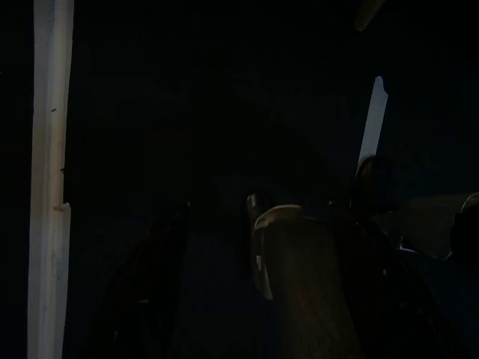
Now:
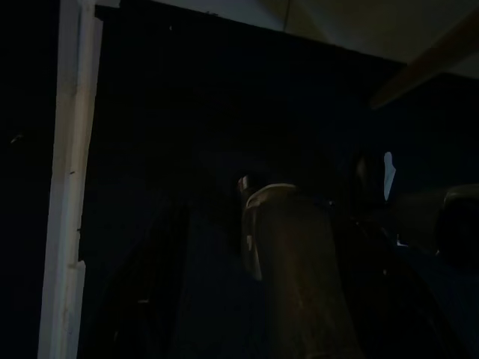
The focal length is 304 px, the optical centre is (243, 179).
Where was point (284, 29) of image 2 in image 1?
out of view
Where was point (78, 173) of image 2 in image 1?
[60, 110]
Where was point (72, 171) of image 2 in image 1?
[54, 109]
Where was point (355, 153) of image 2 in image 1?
[345, 80]
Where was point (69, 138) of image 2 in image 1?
[49, 74]
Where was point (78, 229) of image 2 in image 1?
[61, 169]
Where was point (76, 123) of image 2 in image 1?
[55, 58]
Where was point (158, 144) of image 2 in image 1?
[139, 78]
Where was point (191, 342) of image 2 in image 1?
[183, 287]
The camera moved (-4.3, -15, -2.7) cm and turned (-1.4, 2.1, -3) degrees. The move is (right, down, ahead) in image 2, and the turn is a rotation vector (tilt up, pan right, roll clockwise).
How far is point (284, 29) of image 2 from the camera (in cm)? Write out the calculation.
Match in image 1: out of view, so can't triangulate
Estimated depth ≈ 59.1 cm
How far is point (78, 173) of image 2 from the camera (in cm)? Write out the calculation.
Match in image 1: (60, 110)
Lens distortion: small
With the camera's turn undone = (60, 110) rotated by (1.4, -2.1, 3) degrees = (47, 90)
Shift in y = 90 - 173 = -83 px
Pixels from centre = 90 - 179 = -89 px
Depth = (focal length · move down - pixels from centre · move ahead) / shift = (304 · (-15) - (-89) · (-2.7)) / (-83) = (-4560 - 240.3) / (-83) = -4800.3 / (-83) = 57.8 cm
